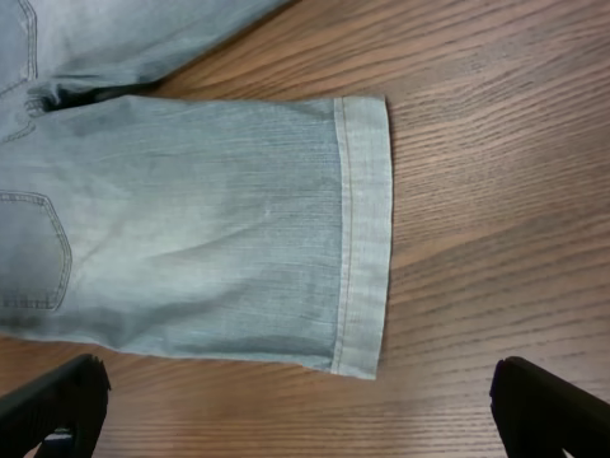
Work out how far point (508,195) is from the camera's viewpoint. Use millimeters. 257
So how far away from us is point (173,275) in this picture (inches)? 14.4
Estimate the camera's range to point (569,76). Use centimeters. 23.8
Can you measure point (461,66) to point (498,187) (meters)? 0.079
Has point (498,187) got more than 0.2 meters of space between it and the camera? Yes
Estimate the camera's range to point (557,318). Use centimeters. 25.5
